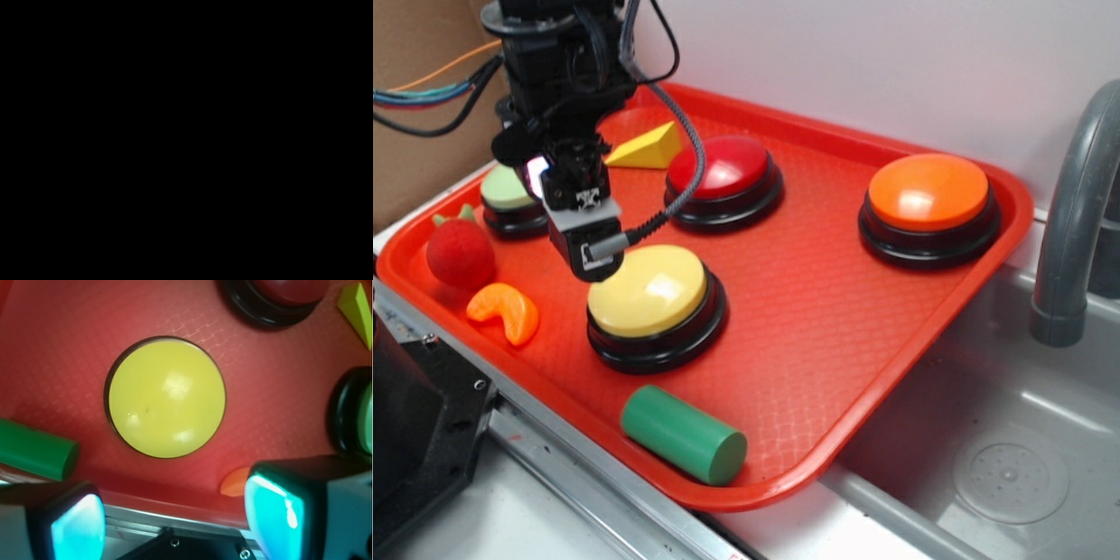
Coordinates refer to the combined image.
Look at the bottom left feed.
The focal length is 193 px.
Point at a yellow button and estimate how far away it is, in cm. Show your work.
Position in the image: (166, 397)
Opposite edges: (122, 439), (207, 354)
Span in pixels = √((207 - 122)² + (439 - 354)²) = 120 px
True span ≈ 7.3 cm
Distance = focal length · true span / span in pixels = 193 · 7.3 / 120 = 11.7 cm
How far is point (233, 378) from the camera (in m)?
0.152
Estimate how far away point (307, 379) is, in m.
0.161
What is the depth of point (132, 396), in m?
0.110
